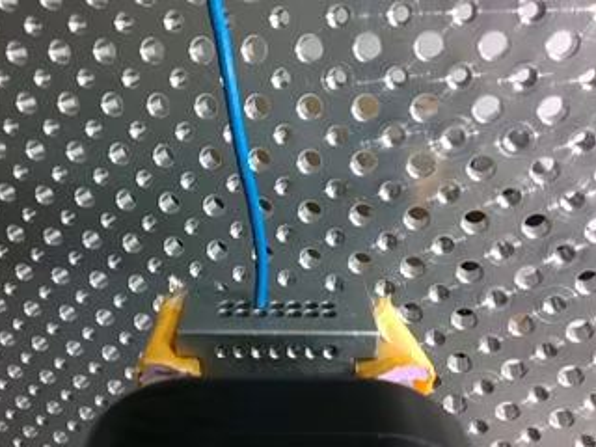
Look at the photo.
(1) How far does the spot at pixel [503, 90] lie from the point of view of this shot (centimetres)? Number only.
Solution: 18.9
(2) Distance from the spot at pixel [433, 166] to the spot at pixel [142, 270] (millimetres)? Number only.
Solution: 133
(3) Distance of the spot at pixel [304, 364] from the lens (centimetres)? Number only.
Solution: 11.4
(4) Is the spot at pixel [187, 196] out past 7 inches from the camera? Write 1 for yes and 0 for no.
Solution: 1
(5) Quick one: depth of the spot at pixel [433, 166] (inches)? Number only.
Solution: 8.0
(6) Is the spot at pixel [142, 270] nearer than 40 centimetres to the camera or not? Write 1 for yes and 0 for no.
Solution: 1
